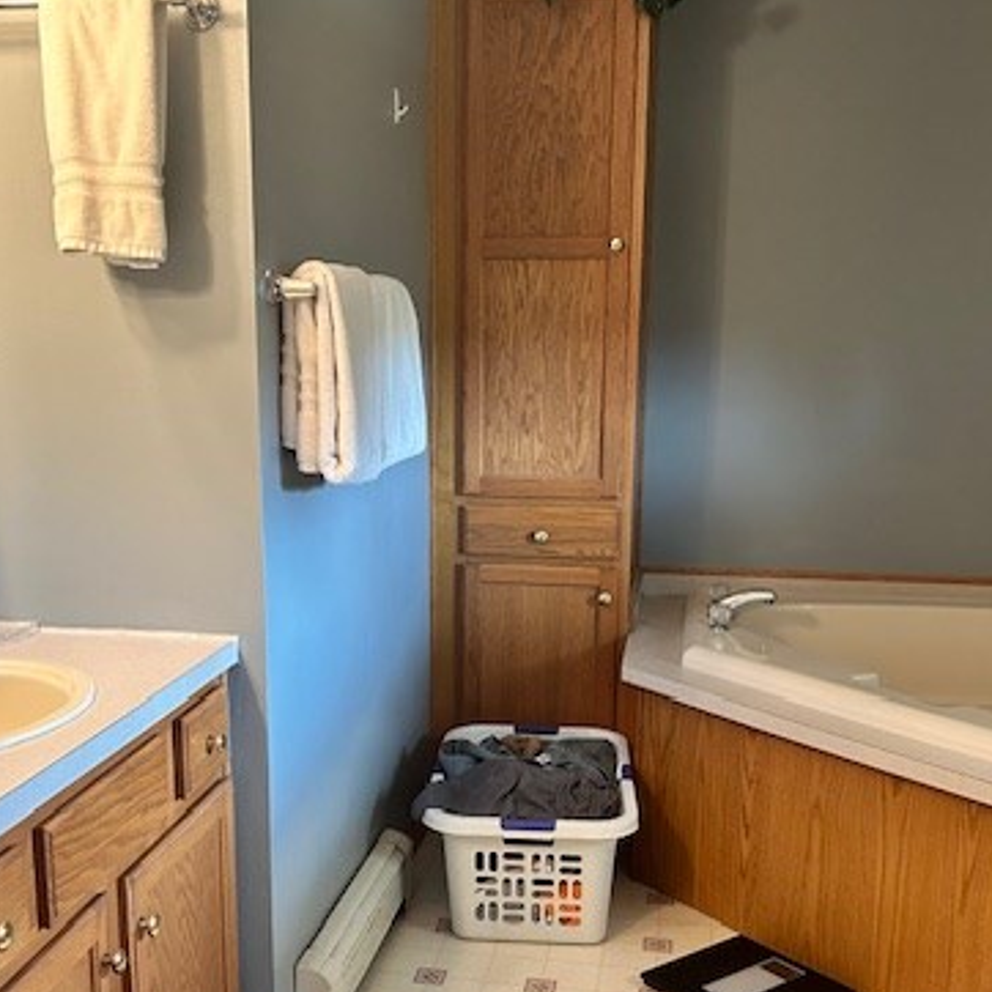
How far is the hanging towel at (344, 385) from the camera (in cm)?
212.5
